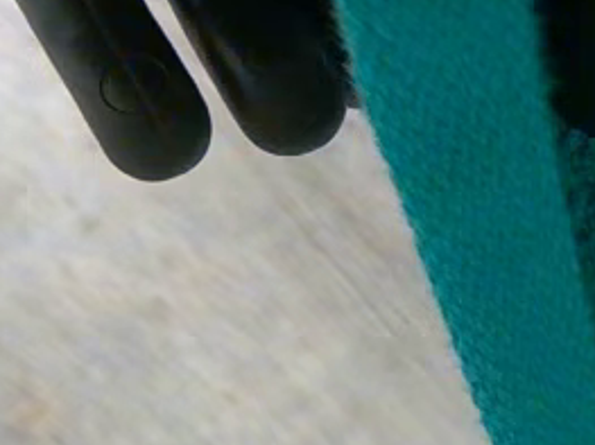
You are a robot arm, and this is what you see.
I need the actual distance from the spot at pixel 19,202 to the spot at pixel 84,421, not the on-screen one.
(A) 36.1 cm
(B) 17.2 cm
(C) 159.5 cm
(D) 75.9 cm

B

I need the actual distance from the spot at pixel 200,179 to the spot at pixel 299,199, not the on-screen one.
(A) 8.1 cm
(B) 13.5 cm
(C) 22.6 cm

A

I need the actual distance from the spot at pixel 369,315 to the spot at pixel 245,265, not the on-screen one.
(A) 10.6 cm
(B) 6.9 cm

A

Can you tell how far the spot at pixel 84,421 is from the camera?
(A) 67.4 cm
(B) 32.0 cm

A

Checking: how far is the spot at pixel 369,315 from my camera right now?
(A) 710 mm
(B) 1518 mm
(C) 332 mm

A

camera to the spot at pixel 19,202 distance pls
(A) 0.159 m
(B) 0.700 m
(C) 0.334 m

B

